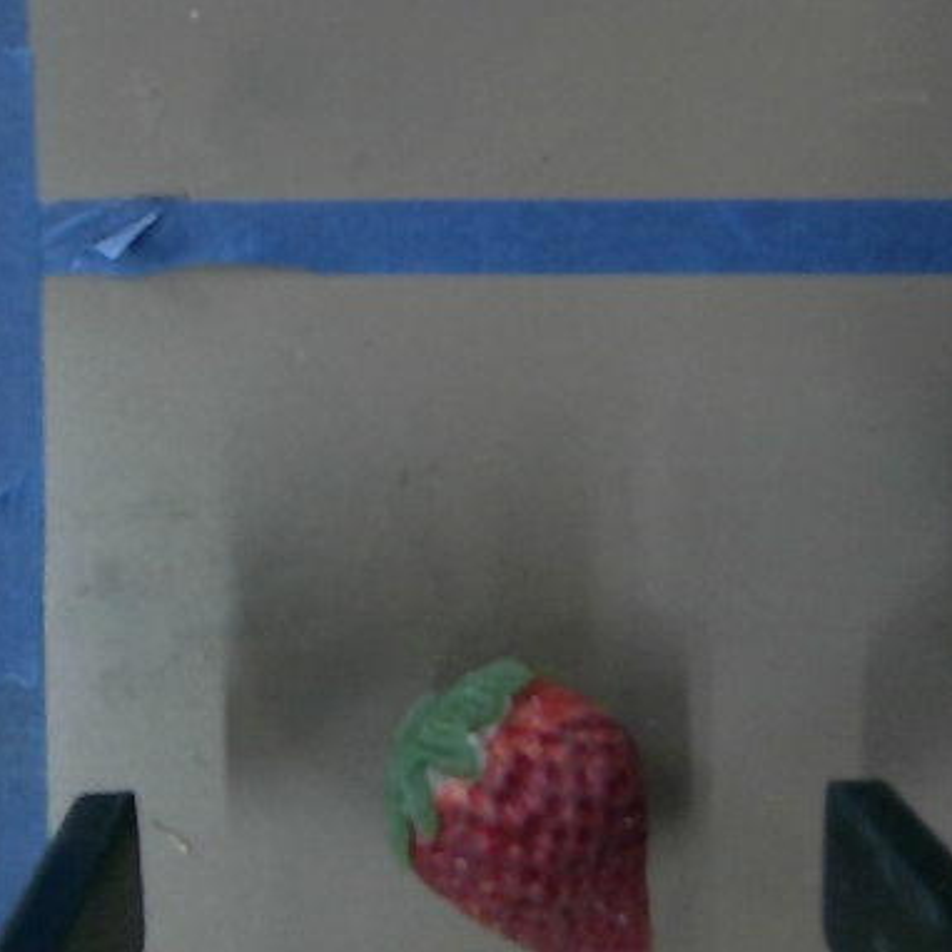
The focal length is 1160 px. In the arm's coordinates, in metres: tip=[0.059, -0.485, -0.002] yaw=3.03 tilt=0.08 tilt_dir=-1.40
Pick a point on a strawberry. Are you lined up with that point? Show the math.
Strawberry: pixel (519, 813)
Where the gripper would land: (474, 817)
Error right in the image: about 0.005 m
Error up in the image: about 0.012 m
Image right, in the arm's axes = (cos(yaw), sin(yaw)) = (cos(3.03), sin(3.03)) = (-0.994, 0.111)
Image up, in the arm's axes = (-sin(yaw), cos(yaw)) = (-0.111, -0.994)
Move = error right * image right + error up * image up = 0.005 * (-0.994, 0.111) + 0.012 * (-0.111, -0.994) = (-0.006, -0.011) m
New position = tip + move = (0.059, -0.485) + (-0.006, -0.011) = (0.053, -0.496) m
Distance to move = sqrt((-0.006)^2 + (-0.011)^2) = 0.013 m
Lined up (within 0.02 m)? 0.013 < 0.02, so yes
